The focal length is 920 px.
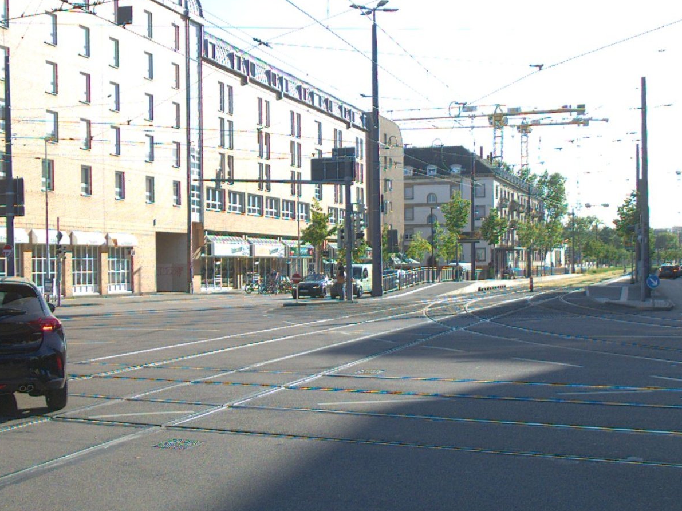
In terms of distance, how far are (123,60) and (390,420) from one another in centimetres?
5618

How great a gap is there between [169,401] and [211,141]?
64.8 metres

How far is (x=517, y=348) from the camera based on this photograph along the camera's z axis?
15932mm

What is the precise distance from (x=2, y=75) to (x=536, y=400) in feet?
150

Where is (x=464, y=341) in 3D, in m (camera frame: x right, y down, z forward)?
(2.32, 1.54, 17.48)

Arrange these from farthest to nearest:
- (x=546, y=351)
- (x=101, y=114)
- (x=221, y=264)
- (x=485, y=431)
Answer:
(x=221, y=264) → (x=101, y=114) → (x=546, y=351) → (x=485, y=431)

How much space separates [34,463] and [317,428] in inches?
104

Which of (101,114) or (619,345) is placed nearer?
(619,345)

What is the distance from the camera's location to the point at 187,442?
7.66m

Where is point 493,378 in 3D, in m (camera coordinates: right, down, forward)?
(1.96, 1.52, 12.02)

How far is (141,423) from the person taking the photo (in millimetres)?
8528

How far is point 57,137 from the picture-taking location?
5433 centimetres

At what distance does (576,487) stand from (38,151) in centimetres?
5055

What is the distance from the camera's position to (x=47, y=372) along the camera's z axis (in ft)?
30.8

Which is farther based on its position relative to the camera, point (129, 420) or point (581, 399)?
point (581, 399)

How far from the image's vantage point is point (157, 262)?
2783 inches

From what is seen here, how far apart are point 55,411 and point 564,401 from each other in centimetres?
536

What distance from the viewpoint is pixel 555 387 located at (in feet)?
36.3

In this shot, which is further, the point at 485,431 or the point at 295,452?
the point at 485,431

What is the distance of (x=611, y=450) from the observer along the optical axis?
7.53 meters

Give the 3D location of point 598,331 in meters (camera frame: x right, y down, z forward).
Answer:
(5.53, 1.55, 20.15)

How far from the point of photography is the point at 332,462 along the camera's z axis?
22.6 ft

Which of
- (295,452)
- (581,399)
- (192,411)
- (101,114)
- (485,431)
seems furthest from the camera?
(101,114)
